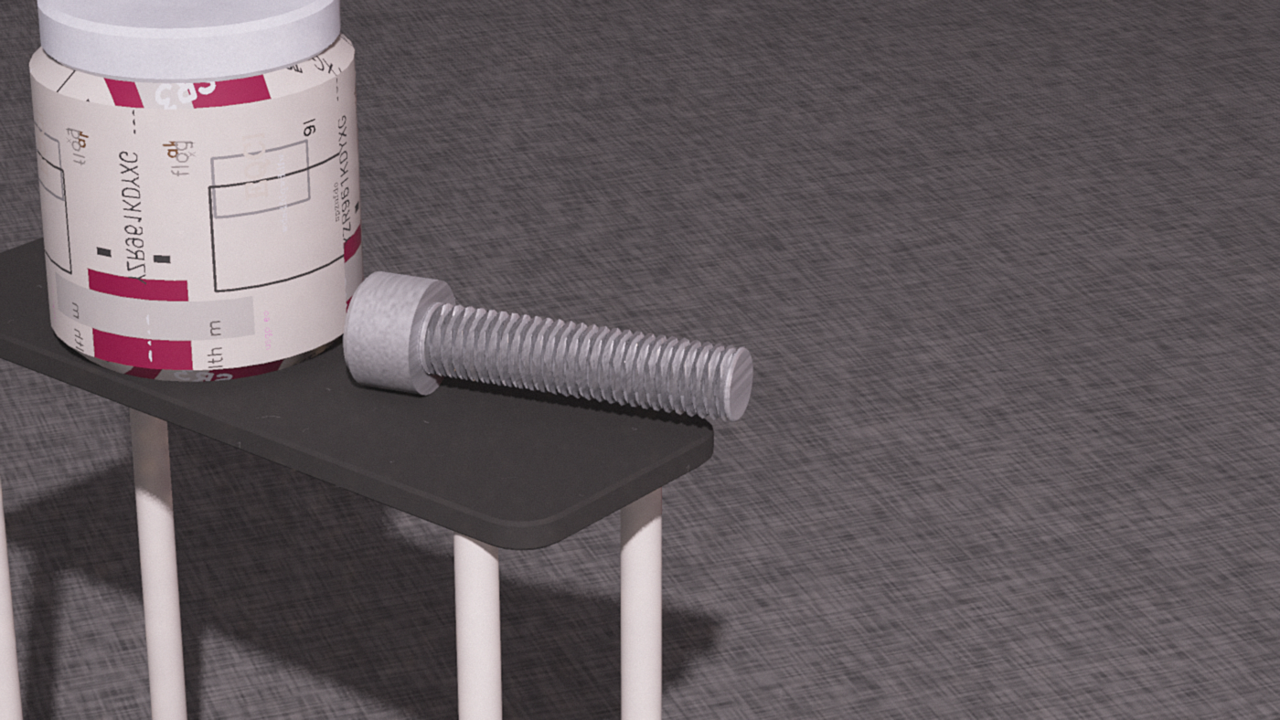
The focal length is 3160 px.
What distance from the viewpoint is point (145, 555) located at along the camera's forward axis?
3.243 feet

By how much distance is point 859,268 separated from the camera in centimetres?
154.1

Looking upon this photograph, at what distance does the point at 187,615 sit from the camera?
1213 mm

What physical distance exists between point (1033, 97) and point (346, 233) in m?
0.971

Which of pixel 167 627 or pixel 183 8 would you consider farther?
pixel 167 627

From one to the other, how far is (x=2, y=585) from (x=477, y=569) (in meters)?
0.207

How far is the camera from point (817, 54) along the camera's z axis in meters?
1.850

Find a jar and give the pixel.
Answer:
(197, 182)

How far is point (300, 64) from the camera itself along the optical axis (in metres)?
0.834

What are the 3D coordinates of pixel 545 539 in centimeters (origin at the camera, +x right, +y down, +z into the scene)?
(-2.3, 4.4, 77.8)

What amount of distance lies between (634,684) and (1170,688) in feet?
1.169

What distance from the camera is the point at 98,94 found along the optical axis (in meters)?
0.822

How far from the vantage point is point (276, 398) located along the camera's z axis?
84.4cm

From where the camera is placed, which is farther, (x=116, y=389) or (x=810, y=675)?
(x=810, y=675)

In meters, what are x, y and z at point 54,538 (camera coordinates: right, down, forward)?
(-0.236, 0.072, 1.274)

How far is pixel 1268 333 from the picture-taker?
57.66 inches

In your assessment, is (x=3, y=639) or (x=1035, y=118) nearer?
(x=3, y=639)

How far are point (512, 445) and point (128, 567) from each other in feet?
1.541
